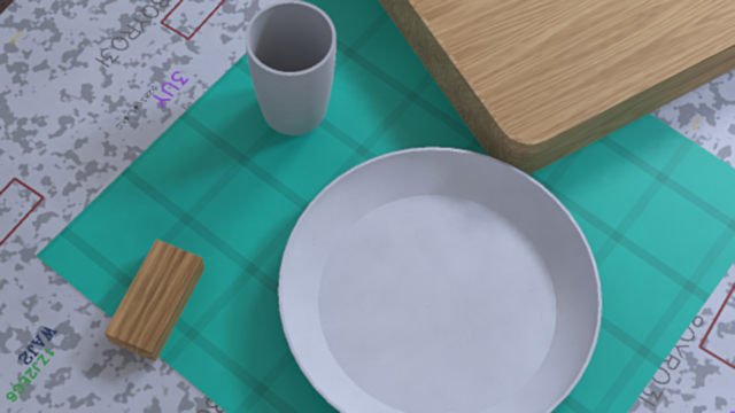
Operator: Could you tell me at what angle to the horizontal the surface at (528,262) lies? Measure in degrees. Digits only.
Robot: 0
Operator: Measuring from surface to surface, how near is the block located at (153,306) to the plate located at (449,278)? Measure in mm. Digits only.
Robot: 46
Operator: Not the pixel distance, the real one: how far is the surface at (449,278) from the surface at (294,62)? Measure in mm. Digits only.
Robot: 162
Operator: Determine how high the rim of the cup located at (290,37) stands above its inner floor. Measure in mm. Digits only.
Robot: 69
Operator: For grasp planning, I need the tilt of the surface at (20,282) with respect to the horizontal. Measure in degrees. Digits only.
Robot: 0
